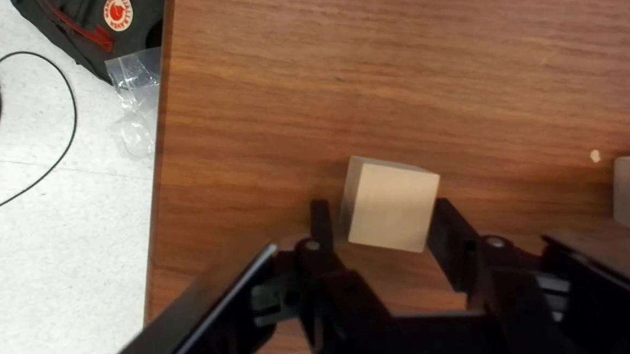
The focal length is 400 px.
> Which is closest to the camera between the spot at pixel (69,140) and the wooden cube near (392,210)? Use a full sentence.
Looking at the spot at pixel (69,140) and the wooden cube near (392,210), what sits nearer the lens is the wooden cube near (392,210).
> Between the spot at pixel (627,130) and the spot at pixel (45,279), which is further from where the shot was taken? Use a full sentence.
Between the spot at pixel (45,279) and the spot at pixel (627,130), the more distant from the lens is the spot at pixel (45,279).
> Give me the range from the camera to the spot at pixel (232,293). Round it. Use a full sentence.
The spot at pixel (232,293) lies at roughly 0.10 m from the camera.
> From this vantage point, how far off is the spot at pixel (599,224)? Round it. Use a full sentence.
The estimated depth of the spot at pixel (599,224) from the camera is 0.18 m.
